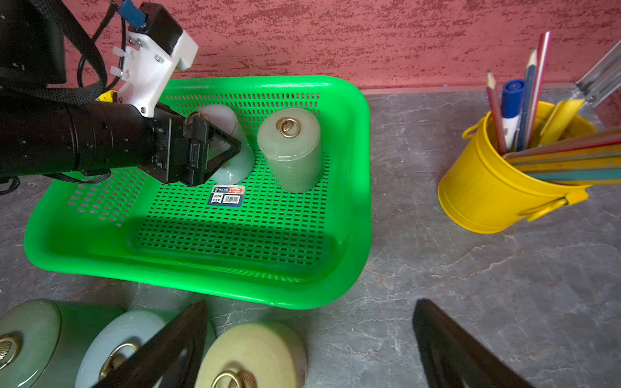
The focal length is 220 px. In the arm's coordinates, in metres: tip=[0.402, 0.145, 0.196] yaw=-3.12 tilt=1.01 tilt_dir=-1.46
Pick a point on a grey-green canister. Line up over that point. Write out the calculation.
Grey-green canister: pixel (290, 151)
Going straight down, the gripper lands at: (328, 324)
Error right in the picture ≈ -0.032 m
Error up in the picture ≈ 0.161 m
Picture right, in the arm's axes = (cos(yaw), sin(yaw)) = (cos(-3.12), sin(-3.12)) = (-1.000, -0.022)
Picture up, in the arm's axes = (-sin(yaw), cos(yaw)) = (0.022, -1.000)
Move = error right × picture right + error up × picture up = -0.032 × (-1.000, -0.022) + 0.161 × (0.022, -1.000) = (0.036, -0.160) m
New position = tip + move = (0.402, 0.145) + (0.036, -0.160) = (0.438, -0.015) m
Distance to move = √(0.036² + (-0.160)²) = 0.164 m
Already lined up (within 0.02 m)? 0.164 ≥ 0.02, so no
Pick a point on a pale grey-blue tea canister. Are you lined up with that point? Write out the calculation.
Pale grey-blue tea canister: pixel (235, 166)
Going straight down, the gripper lands at: (328, 324)
Error right in the picture ≈ -0.123 m
Error up in the picture ≈ 0.182 m
Picture right, in the arm's axes = (cos(yaw), sin(yaw)) = (cos(-3.12), sin(-3.12)) = (-1.000, -0.022)
Picture up, in the arm's axes = (-sin(yaw), cos(yaw)) = (0.022, -1.000)
Move = error right × picture right + error up × picture up = -0.123 × (-1.000, -0.022) + 0.182 × (0.022, -1.000) = (0.127, -0.179) m
New position = tip + move = (0.402, 0.145) + (0.127, -0.179) = (0.529, -0.034) m
Distance to move = √(0.127² + (-0.179)²) = 0.219 m
Lined up (within 0.02 m)? 0.219 ≥ 0.02, so no
